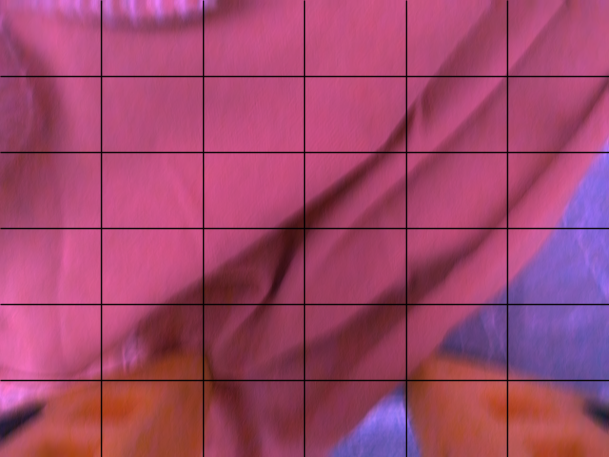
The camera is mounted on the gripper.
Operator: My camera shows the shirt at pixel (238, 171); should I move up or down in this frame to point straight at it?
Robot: up
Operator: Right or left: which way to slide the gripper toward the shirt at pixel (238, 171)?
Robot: left
